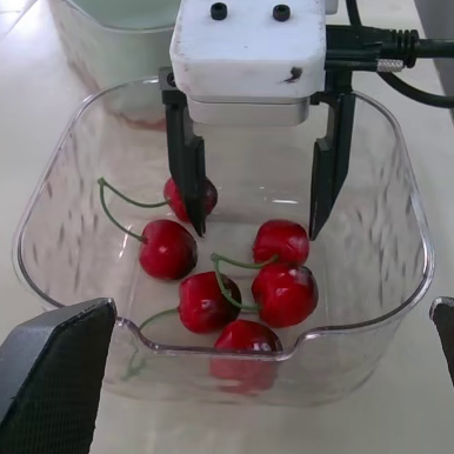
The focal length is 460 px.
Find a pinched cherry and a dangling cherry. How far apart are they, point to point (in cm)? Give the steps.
Pinched cherry: at (285, 289), depth ≈ 21.1 cm
Dangling cherry: at (256, 342), depth ≈ 19.4 cm
Offset across the image ≈ 2.6 cm
Depth offset = 21.1 - 19.4 = 1.7 cm
Distance = √(offset across the image² + depth offset²) = √(2.6² + 1.7²) = 3.1 cm
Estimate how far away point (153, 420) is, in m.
0.196
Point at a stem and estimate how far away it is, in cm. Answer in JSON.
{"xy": [102, 181], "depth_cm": 26.0}
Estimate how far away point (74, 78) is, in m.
0.373
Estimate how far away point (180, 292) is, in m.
0.216
